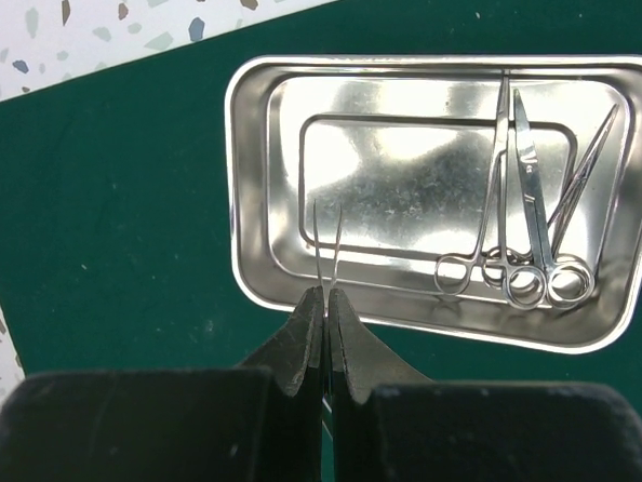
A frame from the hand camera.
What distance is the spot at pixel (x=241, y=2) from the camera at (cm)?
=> 28.3 cm
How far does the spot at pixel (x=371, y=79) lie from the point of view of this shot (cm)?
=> 27.0 cm
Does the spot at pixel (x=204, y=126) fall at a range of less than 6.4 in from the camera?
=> nope
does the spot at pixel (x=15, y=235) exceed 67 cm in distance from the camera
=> nope
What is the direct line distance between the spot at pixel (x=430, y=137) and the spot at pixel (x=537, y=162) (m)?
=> 0.066 m
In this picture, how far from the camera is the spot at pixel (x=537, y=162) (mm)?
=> 254 mm
